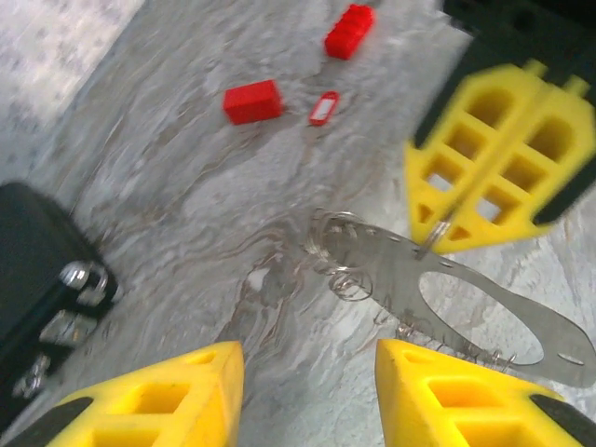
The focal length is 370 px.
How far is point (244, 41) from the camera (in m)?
0.49
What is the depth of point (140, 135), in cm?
47.3
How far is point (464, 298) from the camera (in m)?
0.27
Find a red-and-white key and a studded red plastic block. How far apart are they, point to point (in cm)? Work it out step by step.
Red-and-white key: pixel (328, 101), depth ≈ 39.4 cm
Studded red plastic block: pixel (251, 102), depth ≈ 39.1 cm
Gap in the image plane ≈ 8.2 cm
Depth gap = 39.4 - 39.1 = 0.3 cm
Distance = √(gap in the image plane² + depth gap²) = √(8.2² + 0.3²) = 8.2 cm
